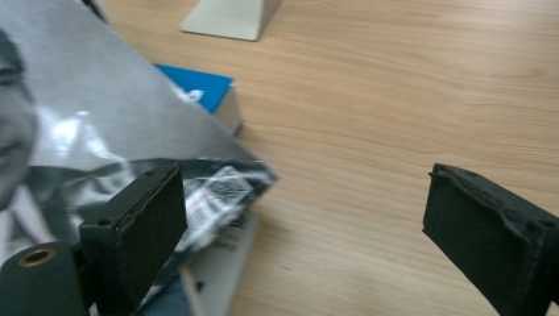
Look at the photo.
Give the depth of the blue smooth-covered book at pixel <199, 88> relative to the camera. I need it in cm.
16.3 cm

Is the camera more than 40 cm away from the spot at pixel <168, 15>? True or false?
false

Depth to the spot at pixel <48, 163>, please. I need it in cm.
13.5 cm

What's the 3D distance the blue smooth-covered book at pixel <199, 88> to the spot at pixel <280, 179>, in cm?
7.2 cm

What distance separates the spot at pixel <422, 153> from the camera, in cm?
18.1 cm

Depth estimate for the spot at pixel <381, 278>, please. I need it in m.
0.145 m

